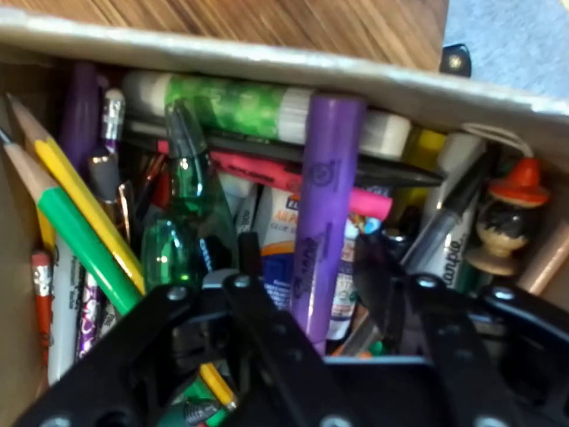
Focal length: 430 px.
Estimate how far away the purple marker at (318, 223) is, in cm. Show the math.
Actual span ≈ 1.7 cm
Edge pixels: (297, 220), (345, 227)
Span in pixels = √((345 − 297)² + (227 − 220)²) = 49 px
Distance from the camera = focal length × actual span / span in pixels = 430 × 1.7 / 49 = 14.9 cm
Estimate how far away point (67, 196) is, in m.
0.147
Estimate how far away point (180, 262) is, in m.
0.149
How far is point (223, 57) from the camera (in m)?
0.101
